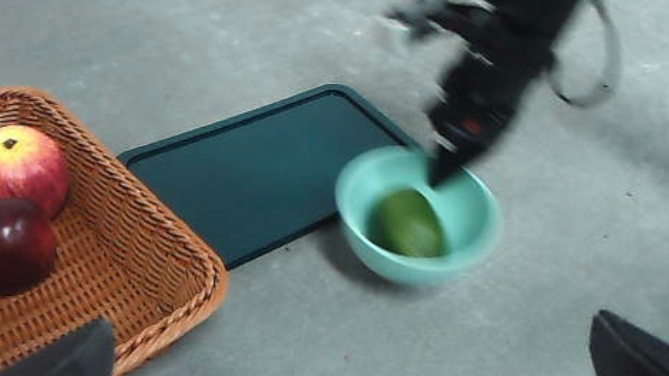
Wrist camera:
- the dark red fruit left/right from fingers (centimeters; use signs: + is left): 23.2
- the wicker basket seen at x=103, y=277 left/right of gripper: left
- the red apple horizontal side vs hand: left
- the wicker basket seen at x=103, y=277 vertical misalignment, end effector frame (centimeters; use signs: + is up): -16.4
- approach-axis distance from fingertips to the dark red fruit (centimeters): 27.7
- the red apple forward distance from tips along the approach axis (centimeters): 32.7
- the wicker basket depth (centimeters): 47.5
